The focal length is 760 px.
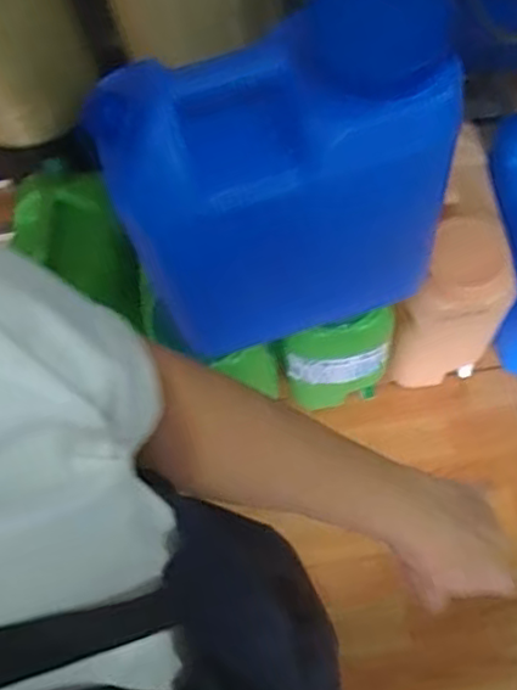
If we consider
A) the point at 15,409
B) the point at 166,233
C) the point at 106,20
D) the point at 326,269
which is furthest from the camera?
the point at 106,20

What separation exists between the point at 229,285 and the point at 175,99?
246 mm

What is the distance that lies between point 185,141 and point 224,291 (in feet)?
0.743

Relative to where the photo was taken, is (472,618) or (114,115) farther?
(472,618)

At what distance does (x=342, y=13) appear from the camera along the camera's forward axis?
2.025 feet

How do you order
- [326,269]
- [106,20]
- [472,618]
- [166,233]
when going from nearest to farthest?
[166,233] < [326,269] < [106,20] < [472,618]

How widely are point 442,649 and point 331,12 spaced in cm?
101.9

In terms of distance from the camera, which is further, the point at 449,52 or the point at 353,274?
the point at 353,274

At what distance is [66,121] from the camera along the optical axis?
3.957ft

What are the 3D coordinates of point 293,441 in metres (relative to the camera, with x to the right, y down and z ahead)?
(0.022, 0.059, 0.464)

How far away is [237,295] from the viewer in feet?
2.781

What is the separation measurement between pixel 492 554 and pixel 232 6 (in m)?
0.882

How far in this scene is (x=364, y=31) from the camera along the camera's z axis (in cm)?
61.5

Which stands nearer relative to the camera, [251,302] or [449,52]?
[449,52]

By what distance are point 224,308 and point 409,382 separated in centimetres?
59.7

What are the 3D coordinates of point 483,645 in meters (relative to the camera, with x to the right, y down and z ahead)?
(0.375, 0.500, 1.241)

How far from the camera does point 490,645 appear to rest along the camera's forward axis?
1239 millimetres

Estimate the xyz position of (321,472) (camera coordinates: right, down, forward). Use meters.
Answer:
(0.039, 0.079, 0.468)

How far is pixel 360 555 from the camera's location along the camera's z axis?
4.339 feet

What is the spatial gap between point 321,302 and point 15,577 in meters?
0.725

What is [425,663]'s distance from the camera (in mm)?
1234

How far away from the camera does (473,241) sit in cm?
98.3

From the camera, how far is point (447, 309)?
3.456ft
